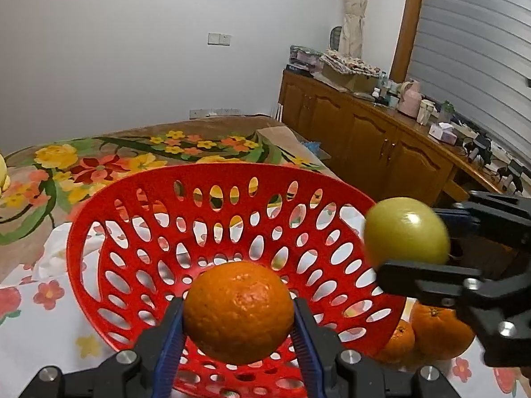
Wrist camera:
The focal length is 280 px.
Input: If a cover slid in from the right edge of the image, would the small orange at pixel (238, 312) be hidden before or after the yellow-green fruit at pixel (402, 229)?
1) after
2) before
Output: 1)
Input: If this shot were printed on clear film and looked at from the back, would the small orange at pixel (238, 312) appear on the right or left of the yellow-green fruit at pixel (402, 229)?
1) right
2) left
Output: 1)
